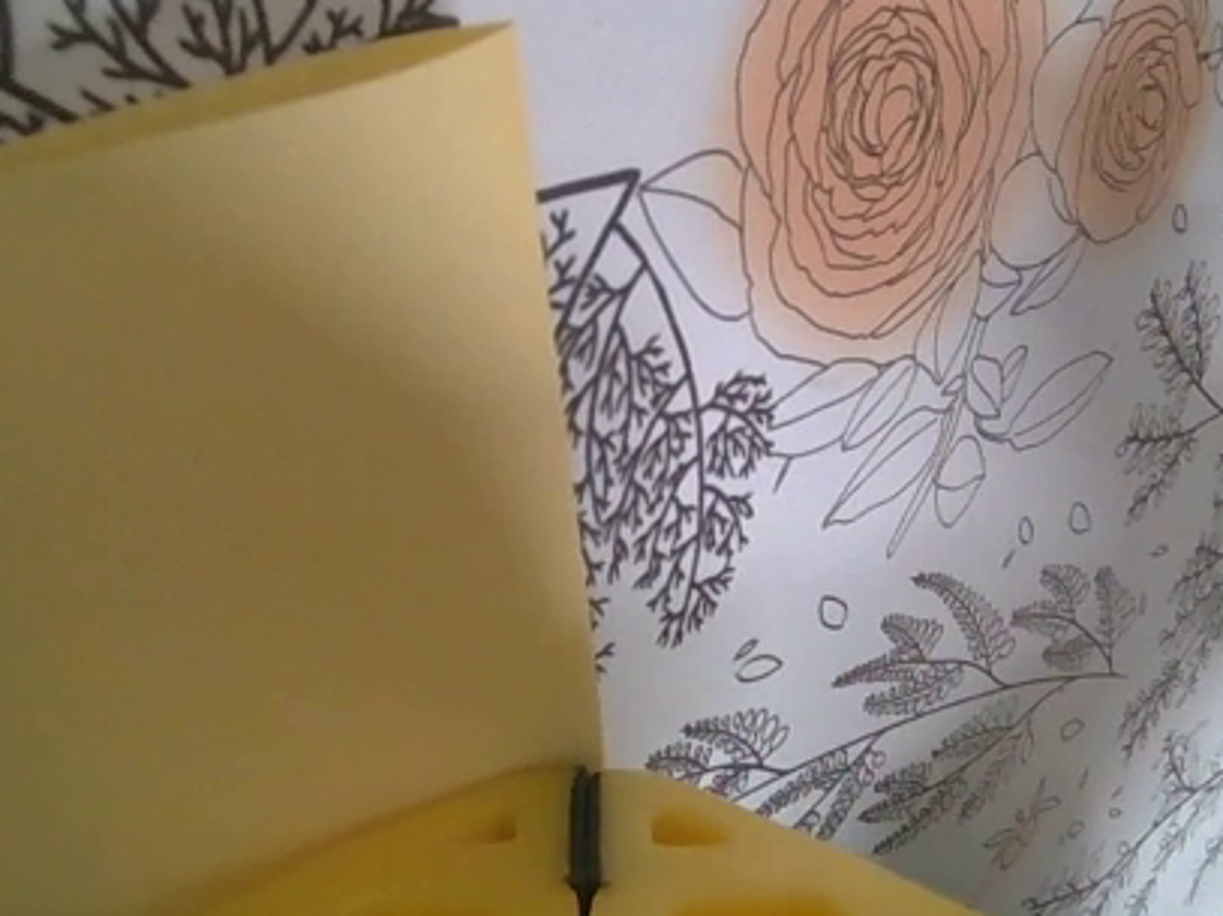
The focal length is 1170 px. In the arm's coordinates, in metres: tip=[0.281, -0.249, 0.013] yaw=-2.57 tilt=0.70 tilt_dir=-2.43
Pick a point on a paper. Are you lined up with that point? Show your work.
Paper: at (40, 578)
Spot straight below the gripper: (567, 816)
Offset right in the image ≈ -0.036 m
Offset up in the image ≈ 0.035 m
Image right, in the arm's axes = (cos(yaw), sin(yaw)) = (cos(-2.57), sin(-2.57)) = (-0.841, -0.541)
Image up, in the arm's axes = (-sin(yaw), cos(yaw)) = (0.541, -0.841)
Move = offset right * image right + offset up * image up = -0.036 * (-0.841, -0.541) + 0.035 * (0.541, -0.841) = (0.049, -0.010) m
Goal = tip + move = (0.281, -0.249) + (0.049, -0.010) = (0.330, -0.259) m
Length of the move = sqrt(0.049^2 + (-0.010)^2) = 0.050 m
Lined up (within 0.02 m)? 0.050 >= 0.02, so no
